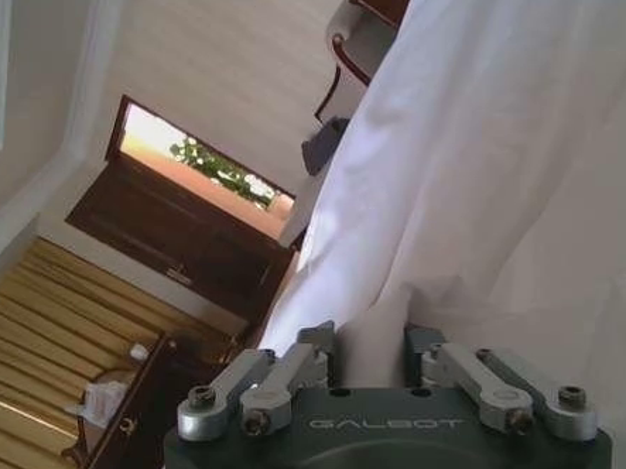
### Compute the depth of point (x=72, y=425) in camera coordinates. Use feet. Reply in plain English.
The camera sees point (x=72, y=425) at a depth of 15.7 feet.

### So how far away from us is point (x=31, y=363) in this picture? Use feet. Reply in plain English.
Seen from the camera, point (x=31, y=363) lies at a depth of 16.0 feet.

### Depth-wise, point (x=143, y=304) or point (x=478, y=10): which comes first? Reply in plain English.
In the comparison between point (x=143, y=304) and point (x=478, y=10), the closer to the camera is point (x=478, y=10).

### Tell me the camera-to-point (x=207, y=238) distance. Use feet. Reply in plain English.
The z-distance from the camera to point (x=207, y=238) is 17.3 feet.

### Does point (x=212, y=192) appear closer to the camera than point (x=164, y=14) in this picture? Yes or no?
No.

